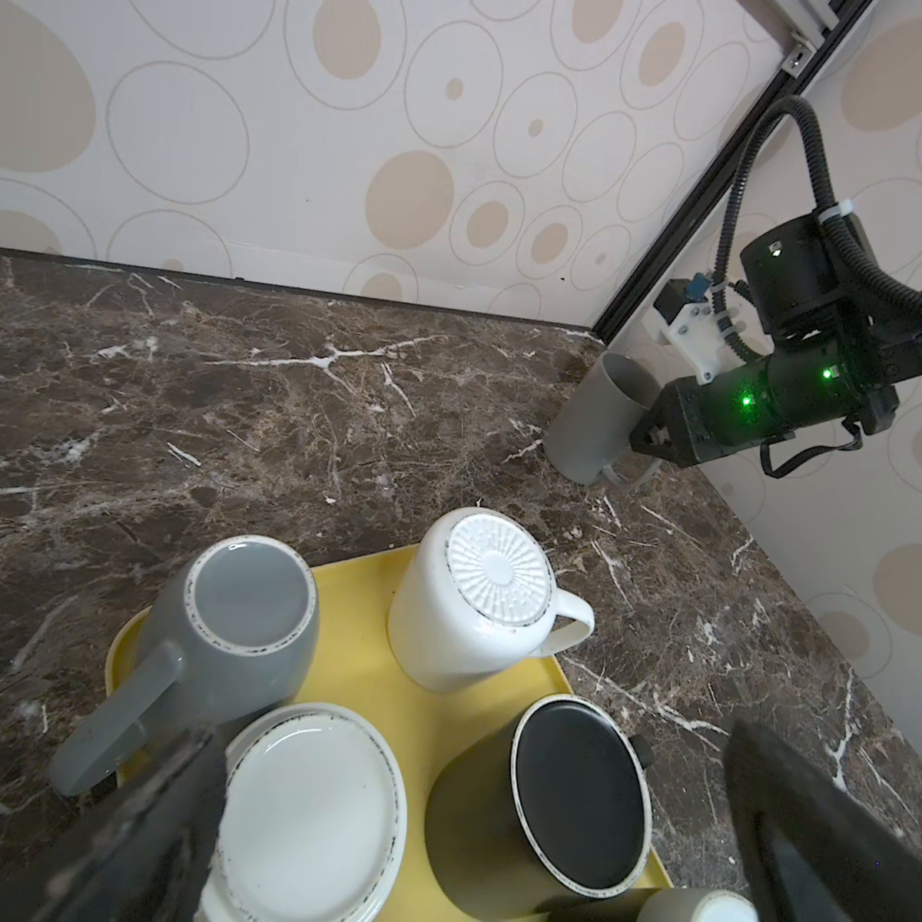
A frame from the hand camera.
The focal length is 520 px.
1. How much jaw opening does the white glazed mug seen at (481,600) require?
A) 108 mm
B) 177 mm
A) 108 mm
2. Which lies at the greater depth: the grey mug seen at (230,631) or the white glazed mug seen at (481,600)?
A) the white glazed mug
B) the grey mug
A) the white glazed mug
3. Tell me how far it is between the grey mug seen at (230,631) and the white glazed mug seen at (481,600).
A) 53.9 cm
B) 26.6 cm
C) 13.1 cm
C) 13.1 cm
